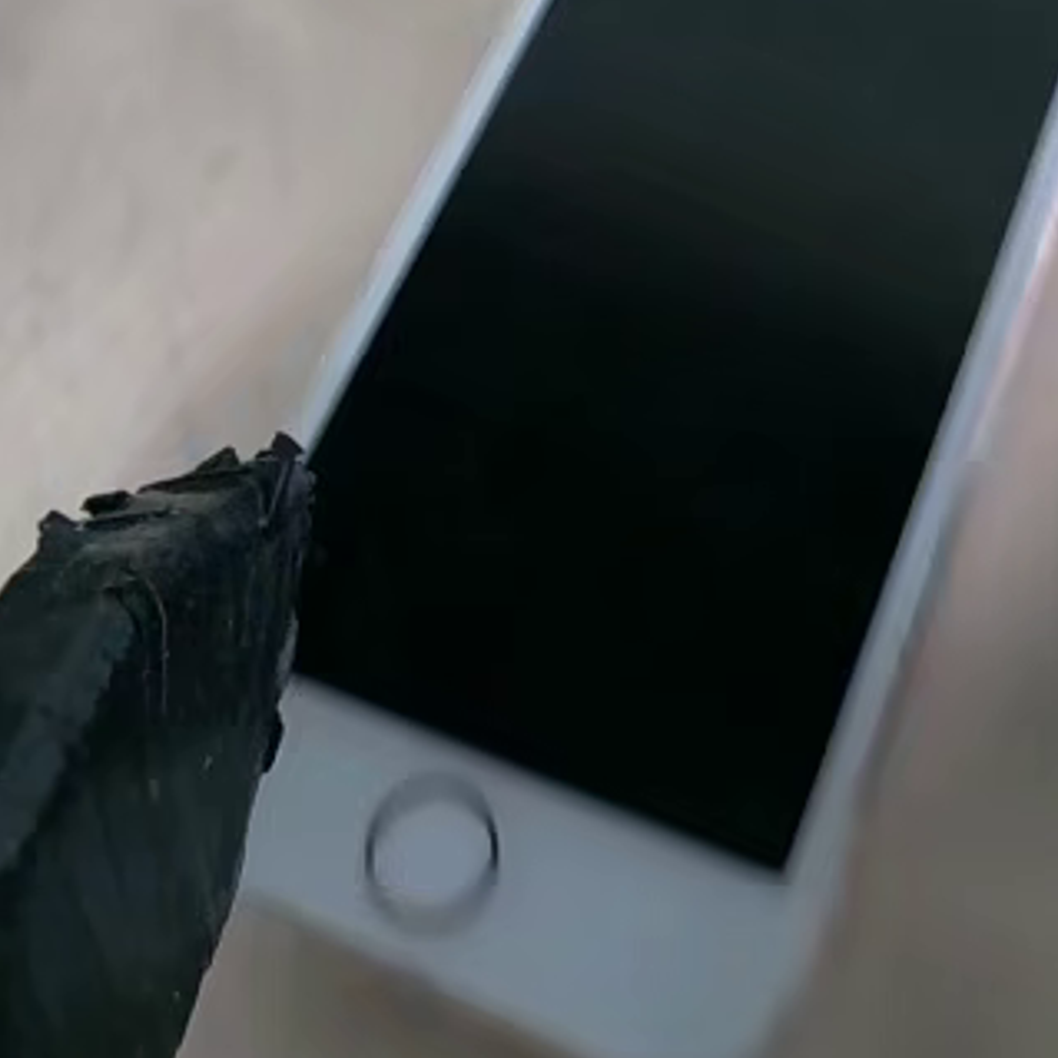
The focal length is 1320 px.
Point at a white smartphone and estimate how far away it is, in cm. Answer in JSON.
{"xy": [638, 515], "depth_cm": 10.3}
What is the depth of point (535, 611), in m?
0.101
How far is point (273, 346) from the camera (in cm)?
12.4
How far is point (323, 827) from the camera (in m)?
0.097
